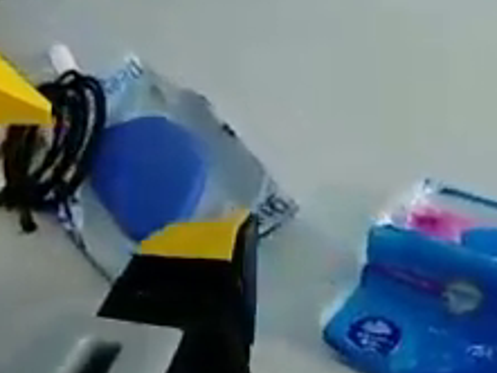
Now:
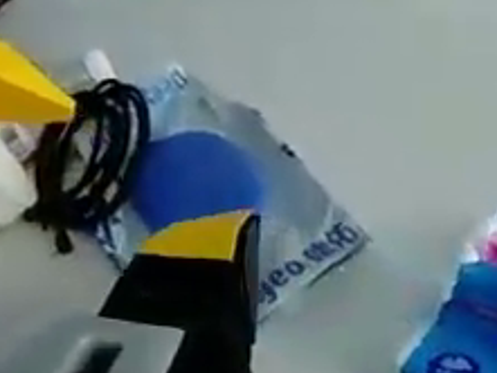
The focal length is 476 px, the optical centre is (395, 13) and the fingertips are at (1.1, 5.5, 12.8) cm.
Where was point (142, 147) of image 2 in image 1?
[99, 132]
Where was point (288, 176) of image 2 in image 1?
[229, 154]
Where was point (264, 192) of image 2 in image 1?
[206, 169]
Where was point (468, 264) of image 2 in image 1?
[379, 226]
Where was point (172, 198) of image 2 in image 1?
[125, 179]
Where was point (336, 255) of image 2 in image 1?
[266, 224]
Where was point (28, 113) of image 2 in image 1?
[4, 114]
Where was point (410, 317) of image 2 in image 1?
[333, 281]
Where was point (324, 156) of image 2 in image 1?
[264, 135]
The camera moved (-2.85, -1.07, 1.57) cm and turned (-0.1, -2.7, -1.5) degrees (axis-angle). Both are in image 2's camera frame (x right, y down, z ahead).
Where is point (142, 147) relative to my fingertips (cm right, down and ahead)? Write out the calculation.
Same point in image 1: (99, 132)
Lens distortion: significant, but it mostly cancels in the depth
Corrected for the turn = (99, 132) rotated by (0.1, 2.7, 1.5) degrees = (126, 121)
Shift in y = 121 - 147 = -26 px
Pixels from centre = 121 - 13 = 108 px
Depth = (focal length * move down - pixels from centre * move ahead) / shift = (476 * (-1.07) - 108 * 1.57) / (-26) = (-509.32 - 169.56) / (-26) = -678.88 / (-26) = 26.1 cm
Right of the camera ~ -15.9 cm
Down from the camera ~ 8.4 cm
From the fingertips = (right, down, depth) - fingertips = (-15.9, 8.4, 26.1) - (1.1, 5.5, 12.8) = (-17.0, 2.9, 13.3) cm
Between the fingers? no
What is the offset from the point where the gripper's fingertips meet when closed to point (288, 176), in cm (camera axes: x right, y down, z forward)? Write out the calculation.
Same point in image 1: (229, 154)
Lens distortion: too large to triangulate
Depth by eye ~ 25.1 cm
Right of the camera ~ -6.0 cm
Down from the camera ~ 9.1 cm
From the fingertips = (right, down, depth) - fingertips = (-6.0, 9.1, 25.1) - (1.1, 5.5, 12.8) = (-7.1, 3.6, 12.3) cm
Between the fingers? no
